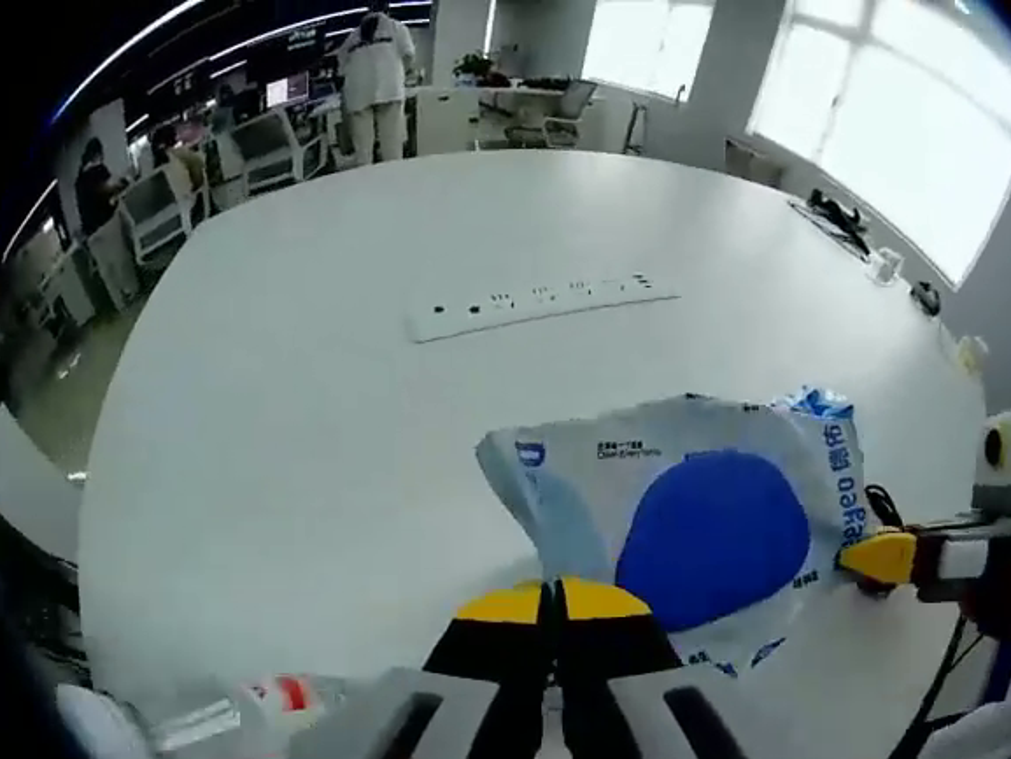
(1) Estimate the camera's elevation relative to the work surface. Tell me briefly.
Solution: It's 22.1 centimetres up.
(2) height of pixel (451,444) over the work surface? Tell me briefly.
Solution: Its height is 0.0 centimetres.
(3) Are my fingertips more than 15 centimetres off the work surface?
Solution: No.
